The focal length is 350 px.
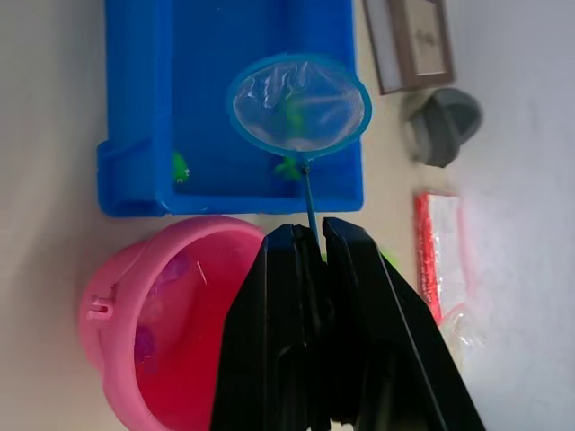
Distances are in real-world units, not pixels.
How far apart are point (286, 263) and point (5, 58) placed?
0.675 feet

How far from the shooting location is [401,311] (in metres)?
0.061

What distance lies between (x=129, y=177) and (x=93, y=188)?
0.031 m

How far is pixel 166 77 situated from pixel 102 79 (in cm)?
7.3

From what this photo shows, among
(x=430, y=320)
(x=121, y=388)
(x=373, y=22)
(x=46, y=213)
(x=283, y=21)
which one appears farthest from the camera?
(x=373, y=22)

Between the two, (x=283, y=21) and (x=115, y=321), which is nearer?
(x=115, y=321)

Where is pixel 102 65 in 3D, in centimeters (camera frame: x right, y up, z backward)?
(-11.5, 9.2, -21.5)

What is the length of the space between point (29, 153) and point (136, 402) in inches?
5.59

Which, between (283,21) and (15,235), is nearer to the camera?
(15,235)

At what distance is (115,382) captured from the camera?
5.41 inches

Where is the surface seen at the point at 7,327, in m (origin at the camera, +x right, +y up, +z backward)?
(-0.143, -0.058, -0.177)

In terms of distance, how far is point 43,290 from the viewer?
7.41 inches

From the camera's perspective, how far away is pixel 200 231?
0.172 meters

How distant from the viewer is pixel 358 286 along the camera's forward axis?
0.063 m

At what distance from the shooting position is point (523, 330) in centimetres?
65.3

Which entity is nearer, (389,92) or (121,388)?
(121,388)

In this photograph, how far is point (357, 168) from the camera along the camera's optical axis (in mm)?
296

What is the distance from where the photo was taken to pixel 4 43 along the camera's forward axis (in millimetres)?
181

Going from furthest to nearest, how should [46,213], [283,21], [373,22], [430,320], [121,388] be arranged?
1. [373,22]
2. [283,21]
3. [46,213]
4. [121,388]
5. [430,320]

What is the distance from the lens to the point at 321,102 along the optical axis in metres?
0.185

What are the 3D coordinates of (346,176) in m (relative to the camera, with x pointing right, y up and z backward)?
(0.050, 0.031, -0.300)

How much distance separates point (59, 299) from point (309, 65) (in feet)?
0.617

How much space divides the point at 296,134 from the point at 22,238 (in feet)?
0.509
